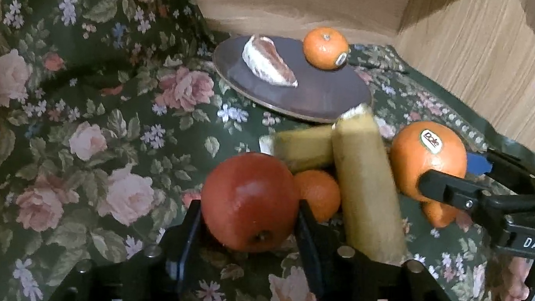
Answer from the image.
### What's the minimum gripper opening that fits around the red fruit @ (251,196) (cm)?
4.4

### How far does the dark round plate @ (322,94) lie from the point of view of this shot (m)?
0.261

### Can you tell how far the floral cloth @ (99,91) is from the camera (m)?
0.199

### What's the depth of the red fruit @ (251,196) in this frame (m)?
0.095

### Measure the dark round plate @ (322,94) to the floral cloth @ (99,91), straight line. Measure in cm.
24.0

